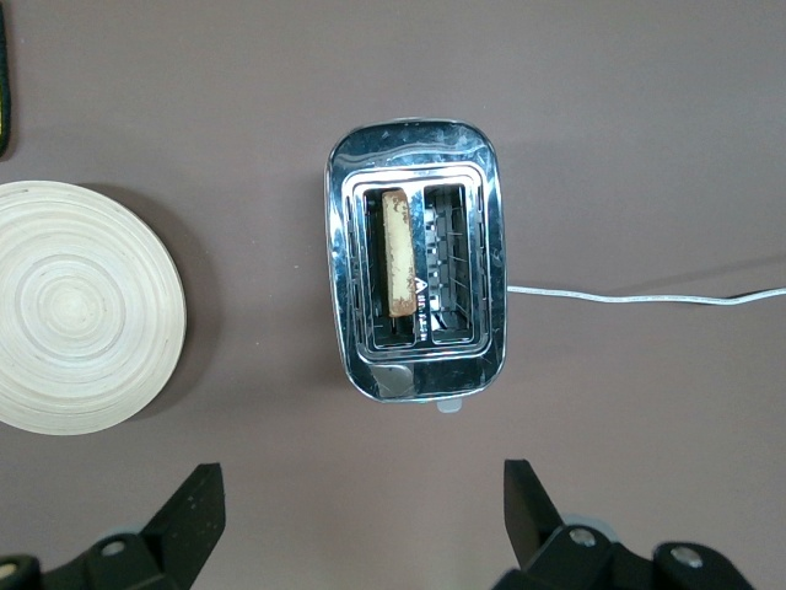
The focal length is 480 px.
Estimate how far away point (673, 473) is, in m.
0.650
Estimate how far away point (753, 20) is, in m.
0.568
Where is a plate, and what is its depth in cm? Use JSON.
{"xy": [81, 307], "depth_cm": 58.1}
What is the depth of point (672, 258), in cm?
60.6
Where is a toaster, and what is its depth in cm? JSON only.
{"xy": [415, 258], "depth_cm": 40.5}
